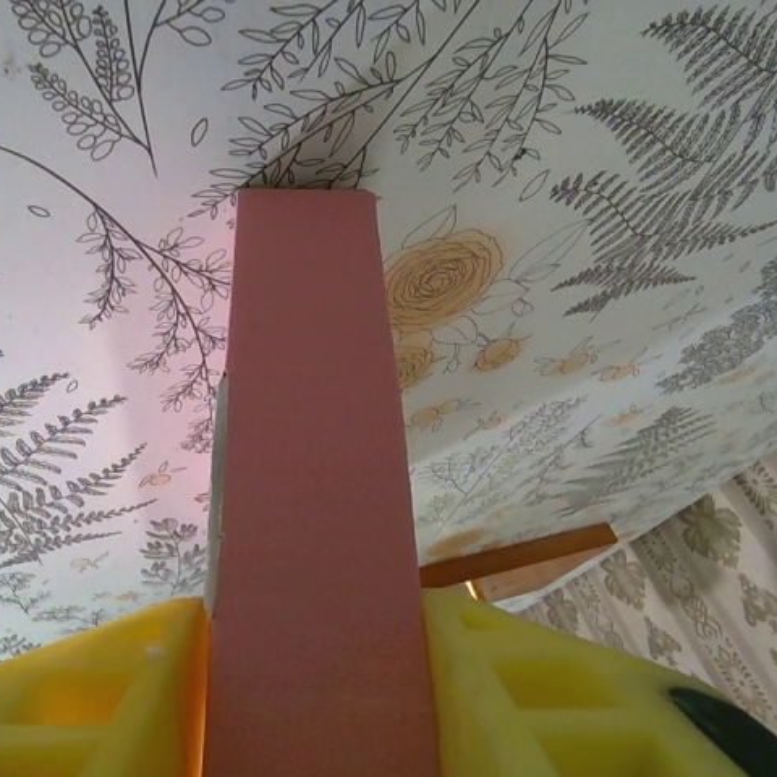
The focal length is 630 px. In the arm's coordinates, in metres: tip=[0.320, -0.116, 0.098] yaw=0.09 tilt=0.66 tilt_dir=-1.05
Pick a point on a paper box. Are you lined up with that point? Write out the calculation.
Paper box: at (306, 405)
Going straight down, the gripper lands at: (180, 233)
Error right in the picture ~ 0.009 m
Error up in the picture ~ 0.013 m, after correcting for the viewing angle (in raw pixels, the point is below the landing spot)
Picture right, in the arm's axes = (cos(yaw), sin(yaw)) = (cos(0.09), sin(0.09)) = (0.996, 0.090)
Picture up, in the arm's axes = (-sin(yaw), cos(yaw)) = (-0.090, 0.996)
Move = error right * picture right + error up * picture up = 0.009 * (0.996, 0.090) + 0.013 * (-0.090, 0.996) = (0.008, 0.014) m
Goal = tip + move = (0.320, -0.116) + (0.008, 0.014) = (0.328, -0.102) m
Distance to move = sqrt(0.008**2 + 0.014**2) = 0.016 m
Lined up (within 0.02 m)? 0.016 < 0.02, so yes
